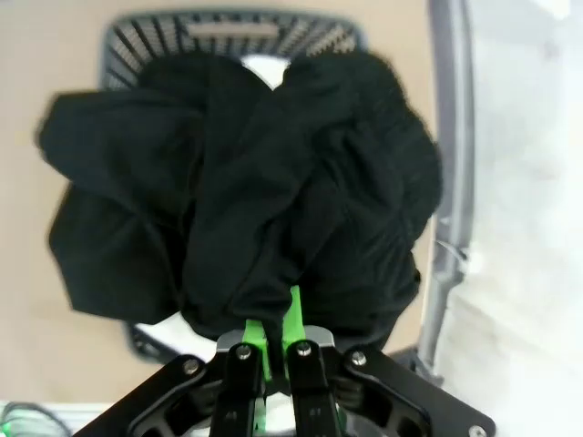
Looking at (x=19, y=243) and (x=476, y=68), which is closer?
(x=19, y=243)

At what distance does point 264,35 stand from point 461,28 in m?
1.619

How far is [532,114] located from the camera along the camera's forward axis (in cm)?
109.6

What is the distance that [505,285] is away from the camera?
134.4 centimetres

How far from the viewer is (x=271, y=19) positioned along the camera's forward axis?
0.239 meters

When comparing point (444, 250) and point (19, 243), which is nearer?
point (19, 243)

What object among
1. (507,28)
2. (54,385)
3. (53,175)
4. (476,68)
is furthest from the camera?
(476,68)

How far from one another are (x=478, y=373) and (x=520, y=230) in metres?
0.825

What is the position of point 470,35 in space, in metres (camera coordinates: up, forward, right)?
(0.976, 1.315, 0.914)

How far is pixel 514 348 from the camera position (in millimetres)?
1263

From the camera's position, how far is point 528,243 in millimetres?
1201

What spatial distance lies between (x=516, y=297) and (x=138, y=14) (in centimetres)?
166.0

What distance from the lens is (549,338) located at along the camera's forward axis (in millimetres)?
1065

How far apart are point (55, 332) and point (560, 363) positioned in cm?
165.3

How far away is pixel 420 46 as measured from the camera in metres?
0.396

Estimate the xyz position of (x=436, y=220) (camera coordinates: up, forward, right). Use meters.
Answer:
(0.034, 1.608, 0.753)

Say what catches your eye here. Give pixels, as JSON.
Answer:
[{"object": "black garment", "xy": [247, 200]}]

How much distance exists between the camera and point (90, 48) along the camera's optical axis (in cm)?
29.0
